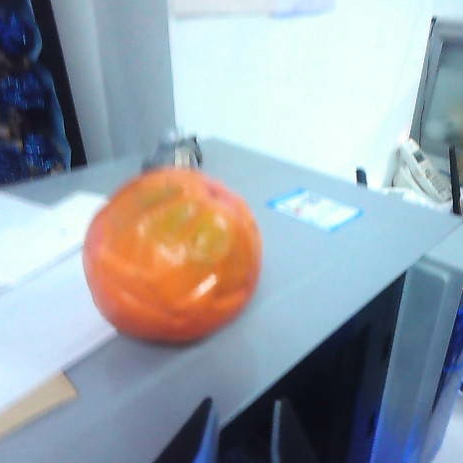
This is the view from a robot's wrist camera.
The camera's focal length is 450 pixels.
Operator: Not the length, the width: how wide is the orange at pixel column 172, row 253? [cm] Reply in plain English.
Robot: The real-world width of the orange at pixel column 172, row 253 is close to 7.2 cm.
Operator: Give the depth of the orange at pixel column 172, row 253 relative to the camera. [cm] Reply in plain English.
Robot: Along the camera's viewing axis, the orange at pixel column 172, row 253 is 17.4 cm out.
